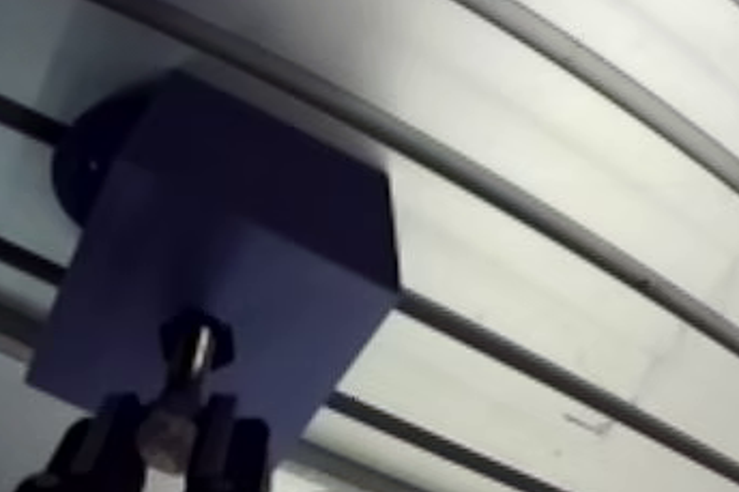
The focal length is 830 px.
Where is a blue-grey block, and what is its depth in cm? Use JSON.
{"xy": [241, 215], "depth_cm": 18.6}
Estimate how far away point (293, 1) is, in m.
0.220
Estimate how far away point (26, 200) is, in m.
0.260
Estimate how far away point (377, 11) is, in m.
0.222
